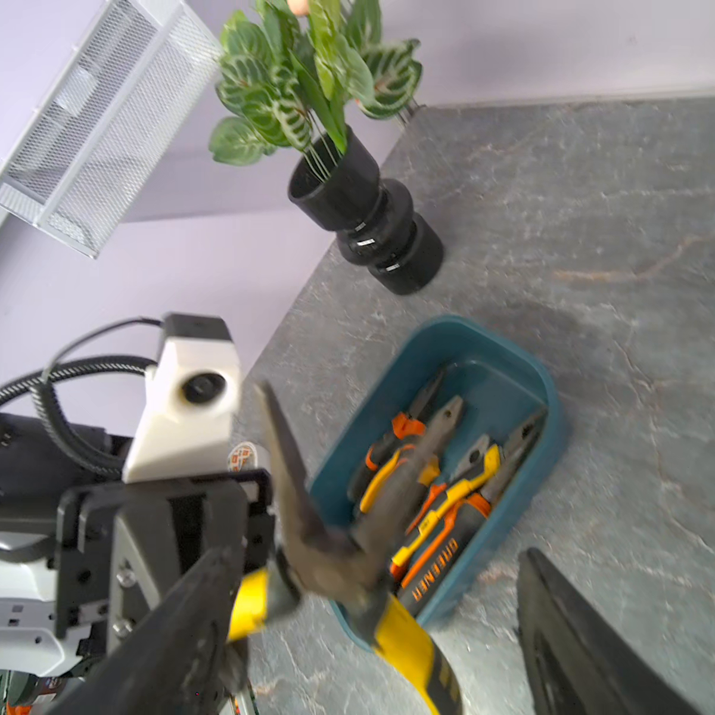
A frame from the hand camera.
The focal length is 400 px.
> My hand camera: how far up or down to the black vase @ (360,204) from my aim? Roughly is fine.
up by 3 centimeters
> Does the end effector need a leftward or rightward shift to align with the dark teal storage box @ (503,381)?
right
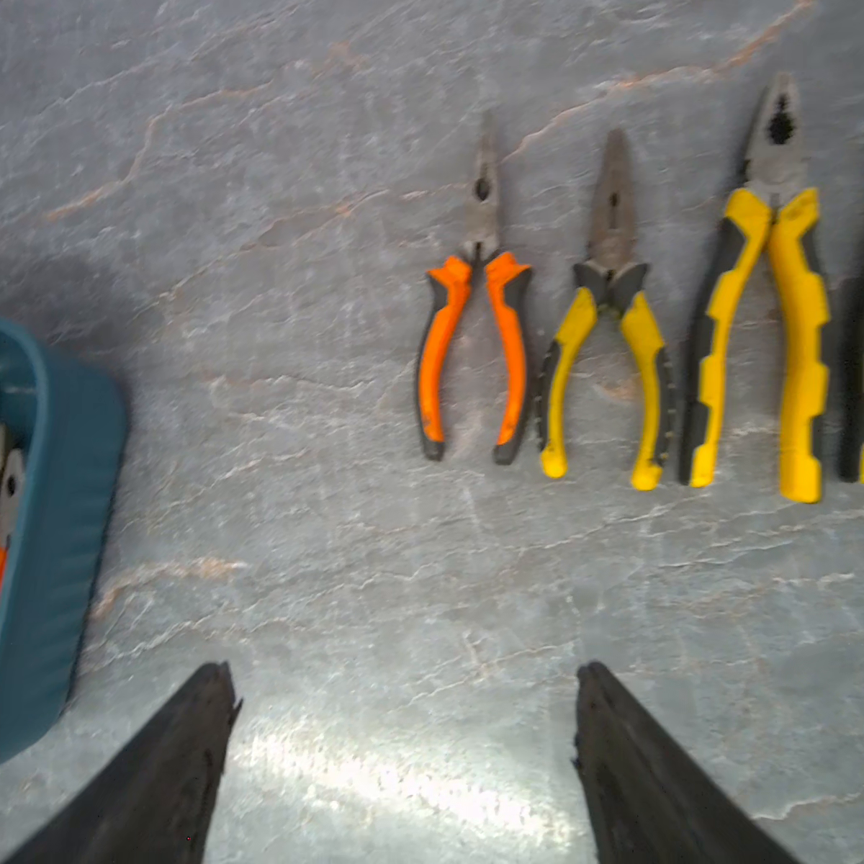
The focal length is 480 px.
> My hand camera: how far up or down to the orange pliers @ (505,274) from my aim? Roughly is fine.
up by 4 centimeters
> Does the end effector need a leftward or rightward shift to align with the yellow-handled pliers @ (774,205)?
right
